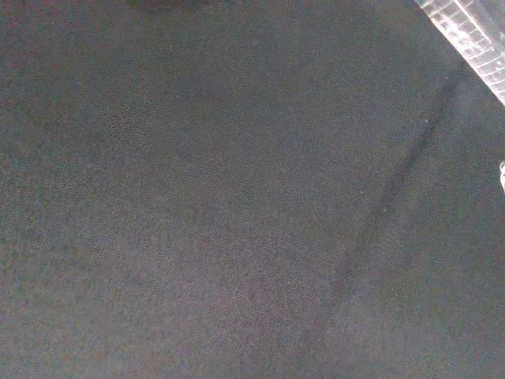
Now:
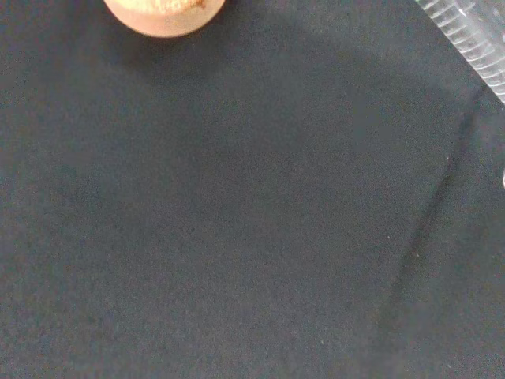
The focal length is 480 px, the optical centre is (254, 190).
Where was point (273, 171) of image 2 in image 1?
[258, 118]
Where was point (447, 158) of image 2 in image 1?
[426, 121]
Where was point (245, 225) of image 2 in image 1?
[226, 169]
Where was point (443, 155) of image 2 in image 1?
[422, 117]
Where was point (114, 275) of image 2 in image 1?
[90, 209]
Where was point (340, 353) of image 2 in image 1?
[304, 293]
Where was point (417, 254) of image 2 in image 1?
[385, 209]
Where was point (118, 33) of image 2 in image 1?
out of view
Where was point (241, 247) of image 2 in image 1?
[221, 191]
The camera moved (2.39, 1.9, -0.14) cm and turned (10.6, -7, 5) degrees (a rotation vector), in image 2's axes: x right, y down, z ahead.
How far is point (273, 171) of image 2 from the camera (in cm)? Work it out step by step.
Same point in image 1: (258, 118)
Lens distortion: small
Corrected for the turn = (258, 118) rotated by (-10.6, 7, -5) degrees = (314, 204)
Parallax in x = 314 - 273 = 41 px
Pixels from centre = 314 - 254 = 60 px
Depth = (focal length * move right - pixels from centre * move ahead) / parallax = (480 * 2.39 - 60 * (-0.14)) / 41 = (1147.2 - (-8.4)) / 41 = 1155.6 / 41 = 28.2 cm
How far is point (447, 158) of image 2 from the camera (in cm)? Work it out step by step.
Same point in image 1: (426, 121)
Lens distortion: small
Corrected for the turn = (426, 121) rotated by (-10.6, 7, -5) degrees = (490, 191)
Parallax in x = 490 - 447 = 43 px
Pixels from centre = 490 - 254 = 236 px
Depth = (focal length * move right - pixels from centre * move ahead) / parallax = (480 * 2.39 - 236 * (-0.14)) / 43 = (1147.2 - (-33.04)) / 43 = 1180.24 / 43 = 27.4 cm
